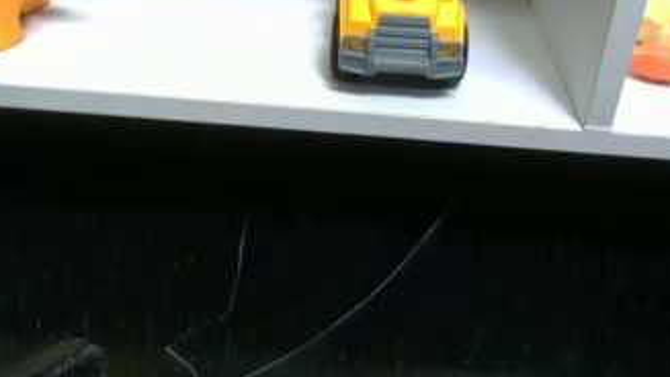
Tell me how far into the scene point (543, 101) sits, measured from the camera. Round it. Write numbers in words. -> thirty centimetres
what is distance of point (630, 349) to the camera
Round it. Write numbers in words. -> thirty centimetres
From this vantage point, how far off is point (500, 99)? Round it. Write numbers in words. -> thirty centimetres
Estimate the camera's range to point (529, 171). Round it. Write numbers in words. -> forty-three centimetres
